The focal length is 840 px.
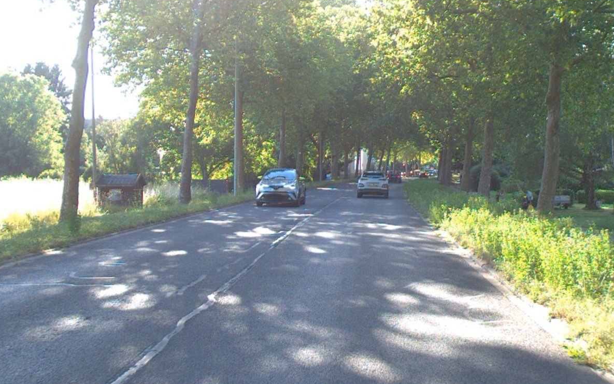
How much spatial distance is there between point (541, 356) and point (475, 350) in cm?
56

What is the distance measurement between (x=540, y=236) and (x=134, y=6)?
62.8ft

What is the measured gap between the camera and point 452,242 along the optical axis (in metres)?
18.5

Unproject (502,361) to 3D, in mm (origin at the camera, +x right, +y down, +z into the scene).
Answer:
(1606, 1330, 6822)

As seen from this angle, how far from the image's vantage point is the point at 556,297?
9499 mm

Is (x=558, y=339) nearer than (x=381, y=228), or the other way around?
(x=558, y=339)

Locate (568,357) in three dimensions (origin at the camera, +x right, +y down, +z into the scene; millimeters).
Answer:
(2219, 1344, 7003)

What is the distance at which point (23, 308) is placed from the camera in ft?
30.1

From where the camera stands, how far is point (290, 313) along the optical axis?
29.7 feet

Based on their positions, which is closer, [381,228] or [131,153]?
[381,228]

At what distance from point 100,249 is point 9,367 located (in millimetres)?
9361

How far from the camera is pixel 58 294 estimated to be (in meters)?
10.3

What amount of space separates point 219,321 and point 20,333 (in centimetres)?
185

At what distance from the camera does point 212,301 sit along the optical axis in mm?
9729

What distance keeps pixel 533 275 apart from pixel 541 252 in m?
0.85

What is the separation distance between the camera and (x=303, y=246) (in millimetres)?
16924

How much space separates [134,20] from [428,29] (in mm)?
12875

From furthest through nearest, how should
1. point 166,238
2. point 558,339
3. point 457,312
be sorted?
1. point 166,238
2. point 457,312
3. point 558,339

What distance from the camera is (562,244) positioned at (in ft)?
34.3

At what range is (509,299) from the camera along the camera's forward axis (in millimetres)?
10245

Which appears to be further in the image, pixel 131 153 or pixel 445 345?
pixel 131 153

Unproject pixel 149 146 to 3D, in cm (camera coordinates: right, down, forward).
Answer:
(-1475, -413, 8027)

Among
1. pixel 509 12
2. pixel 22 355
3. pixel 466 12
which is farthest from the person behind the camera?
pixel 466 12
